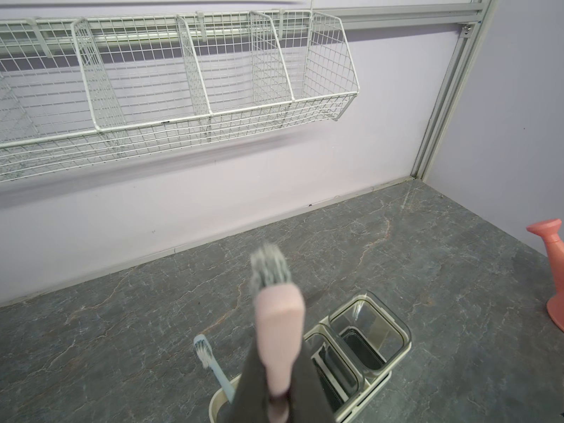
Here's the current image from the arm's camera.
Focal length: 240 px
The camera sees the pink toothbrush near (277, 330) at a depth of 0.068 meters.
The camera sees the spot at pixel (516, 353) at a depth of 0.376 meters.
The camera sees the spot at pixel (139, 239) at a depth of 0.499 meters.
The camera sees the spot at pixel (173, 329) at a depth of 0.389 meters.
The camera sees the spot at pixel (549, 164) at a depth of 0.527 meters.
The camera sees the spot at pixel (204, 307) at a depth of 0.420 meters.
